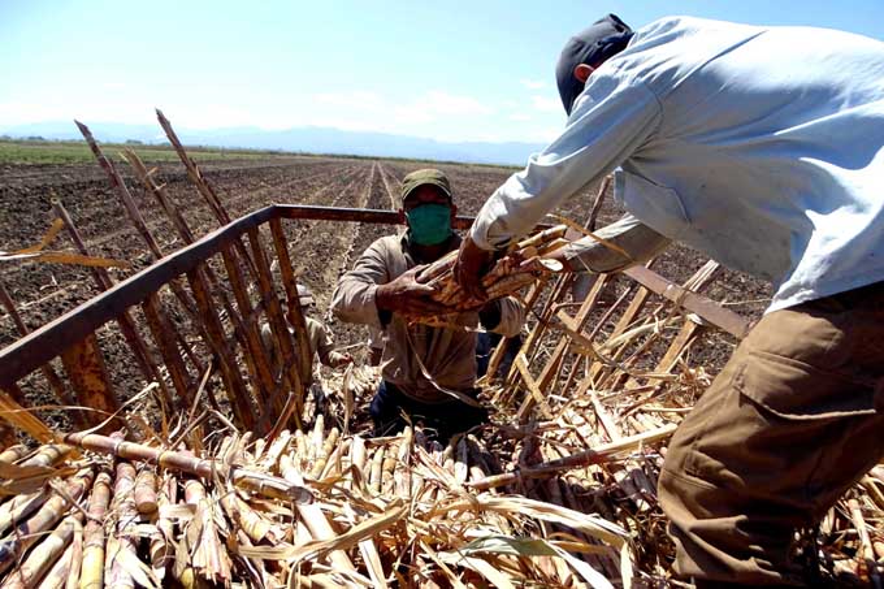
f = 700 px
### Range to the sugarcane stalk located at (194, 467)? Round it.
1.3 meters

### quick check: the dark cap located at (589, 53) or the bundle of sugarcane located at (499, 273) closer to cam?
The dark cap

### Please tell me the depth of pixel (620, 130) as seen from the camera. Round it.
1.3 meters

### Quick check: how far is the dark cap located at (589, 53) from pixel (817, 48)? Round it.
0.4 meters

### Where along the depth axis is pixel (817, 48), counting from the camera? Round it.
1.2 meters

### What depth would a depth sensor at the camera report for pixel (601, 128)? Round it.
1.3 meters

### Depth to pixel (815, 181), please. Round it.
1.1 meters

